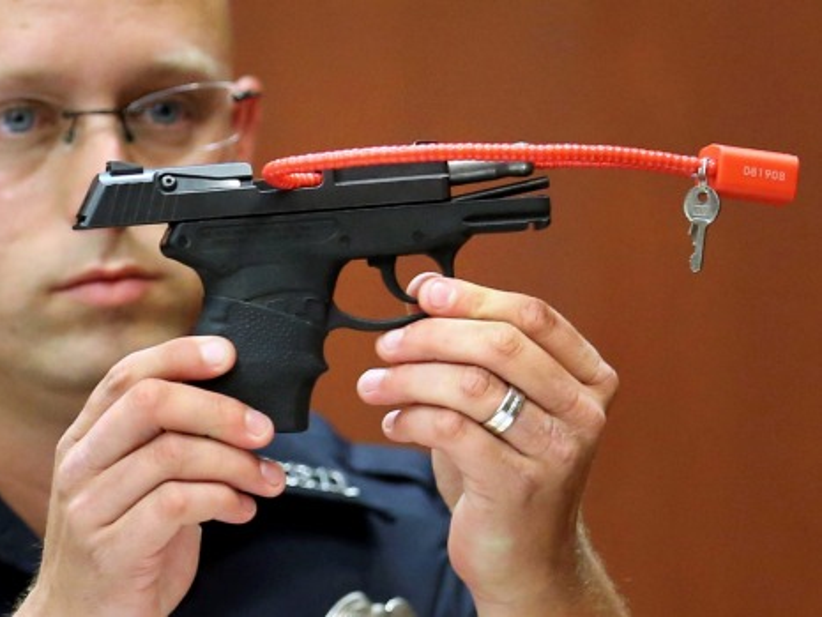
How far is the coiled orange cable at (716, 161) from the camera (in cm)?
309.0
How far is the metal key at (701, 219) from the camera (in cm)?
309.2
